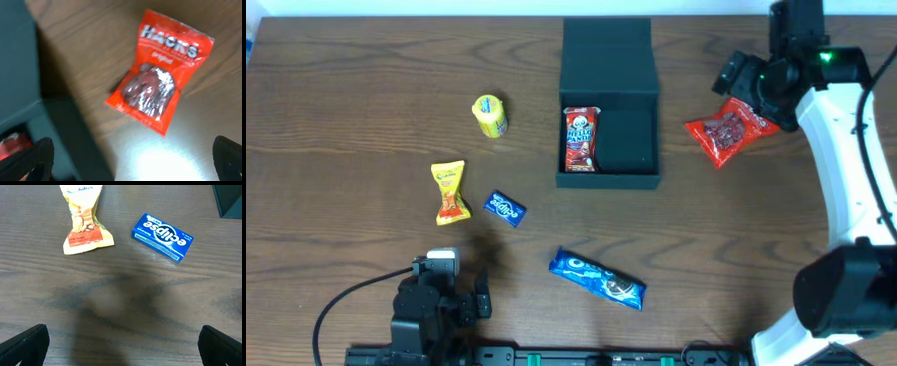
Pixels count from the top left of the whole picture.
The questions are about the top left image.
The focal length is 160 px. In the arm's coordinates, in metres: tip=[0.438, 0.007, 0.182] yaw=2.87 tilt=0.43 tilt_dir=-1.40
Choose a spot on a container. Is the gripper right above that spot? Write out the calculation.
Container: pixel (6, 75)
Going straight down, the gripper lands at: (151, 108)
Error right in the image: about -0.247 m
Error up in the image: about 0.052 m
Image right, in the arm's axes = (cos(yaw), sin(yaw)) = (cos(2.87), sin(2.87)) = (-0.963, 0.268)
Image up, in the arm's axes = (-sin(yaw), cos(yaw)) = (-0.268, -0.963)
Move = error right * image right + error up * image up = -0.247 * (-0.963, 0.268) + 0.052 * (-0.268, -0.963) = (0.224, -0.116) m
Target = tip + move = (0.438, 0.007) + (0.224, -0.116) = (0.662, -0.109) m
Distance to move = sqrt(0.224^2 + (-0.116)^2) = 0.252 m
Lined up (within 0.02 m)? 0.252 >= 0.02, so no
